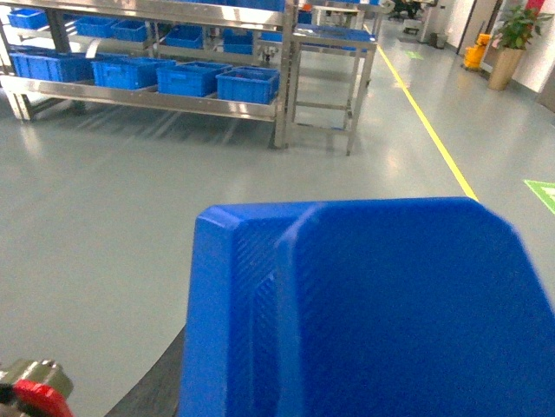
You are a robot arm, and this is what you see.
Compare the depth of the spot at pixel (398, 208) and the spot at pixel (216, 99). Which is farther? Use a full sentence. When the spot at pixel (398, 208) and the spot at pixel (216, 99) are compared by camera distance, the farther is the spot at pixel (216, 99).
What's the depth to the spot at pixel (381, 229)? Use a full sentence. From where the picture was taken, the spot at pixel (381, 229) is about 6.4 centimeters away.
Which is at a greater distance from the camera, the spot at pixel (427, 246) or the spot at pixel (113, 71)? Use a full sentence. Between the spot at pixel (427, 246) and the spot at pixel (113, 71), the more distant from the lens is the spot at pixel (113, 71).
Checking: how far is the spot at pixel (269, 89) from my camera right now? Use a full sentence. The distance from the camera to the spot at pixel (269, 89) comes out to 228.6 centimeters.
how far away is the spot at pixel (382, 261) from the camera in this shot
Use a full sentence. Looking through the camera, the spot at pixel (382, 261) is about 6.3 centimeters away.
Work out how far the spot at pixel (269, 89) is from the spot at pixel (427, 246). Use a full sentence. Measured in 3D, the distance from the spot at pixel (269, 89) to the spot at pixel (427, 246) is 237.6 centimeters.
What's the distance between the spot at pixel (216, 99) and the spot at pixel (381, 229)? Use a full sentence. The 3D distance between the spot at pixel (216, 99) and the spot at pixel (381, 229) comes to 238.5 centimeters.
